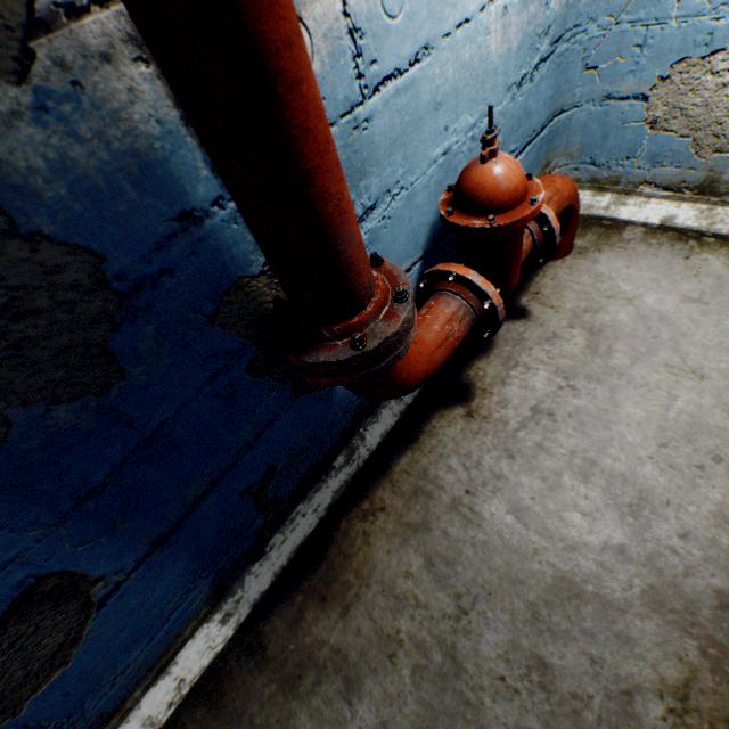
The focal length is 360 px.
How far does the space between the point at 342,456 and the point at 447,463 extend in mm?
469

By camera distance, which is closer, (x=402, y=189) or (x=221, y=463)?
(x=221, y=463)

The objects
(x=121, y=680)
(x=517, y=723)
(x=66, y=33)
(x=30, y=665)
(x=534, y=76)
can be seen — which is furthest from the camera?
(x=534, y=76)

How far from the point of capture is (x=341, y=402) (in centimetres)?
151

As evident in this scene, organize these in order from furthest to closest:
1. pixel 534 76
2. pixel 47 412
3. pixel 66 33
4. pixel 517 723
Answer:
pixel 534 76
pixel 517 723
pixel 47 412
pixel 66 33

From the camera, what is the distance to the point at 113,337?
2.51ft

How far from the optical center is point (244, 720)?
1.26 m

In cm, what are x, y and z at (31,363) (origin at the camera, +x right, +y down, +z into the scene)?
(-62, 0, 68)

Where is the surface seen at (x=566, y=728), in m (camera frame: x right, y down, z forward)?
(0.59, 1.07, 1.07)

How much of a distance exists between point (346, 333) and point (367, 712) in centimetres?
126

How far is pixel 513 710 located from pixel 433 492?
0.70 meters

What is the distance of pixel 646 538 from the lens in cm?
129

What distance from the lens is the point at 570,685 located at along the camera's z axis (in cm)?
112

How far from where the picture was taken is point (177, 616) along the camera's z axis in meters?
1.26

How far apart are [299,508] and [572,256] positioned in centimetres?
207

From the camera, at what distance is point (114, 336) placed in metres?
0.77

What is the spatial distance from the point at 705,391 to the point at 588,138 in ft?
5.02

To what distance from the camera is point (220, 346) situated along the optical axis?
3.18ft

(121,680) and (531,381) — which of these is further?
(531,381)

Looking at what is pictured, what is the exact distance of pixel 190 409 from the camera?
98 centimetres

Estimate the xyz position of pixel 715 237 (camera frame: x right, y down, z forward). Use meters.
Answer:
(1.91, -0.69, 1.99)

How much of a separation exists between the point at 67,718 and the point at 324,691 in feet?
2.50

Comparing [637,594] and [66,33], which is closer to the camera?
[66,33]
